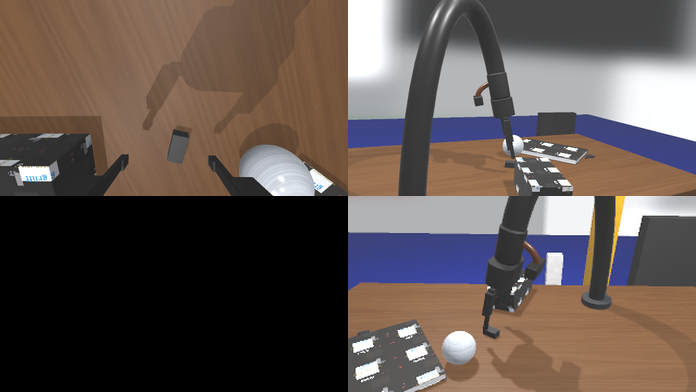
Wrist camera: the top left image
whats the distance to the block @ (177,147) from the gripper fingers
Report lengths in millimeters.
27
